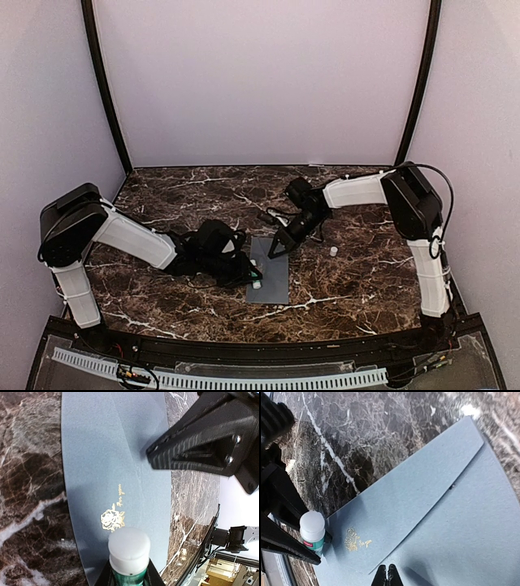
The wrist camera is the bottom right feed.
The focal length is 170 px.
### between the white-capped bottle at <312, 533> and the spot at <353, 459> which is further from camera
The spot at <353, 459>

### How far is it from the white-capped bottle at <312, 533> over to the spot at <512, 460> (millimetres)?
~124 mm

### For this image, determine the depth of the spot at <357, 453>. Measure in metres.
~0.130 m

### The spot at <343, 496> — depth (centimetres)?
~14.3 cm

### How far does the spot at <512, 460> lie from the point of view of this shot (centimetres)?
~6.5 cm

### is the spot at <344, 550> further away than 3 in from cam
Yes

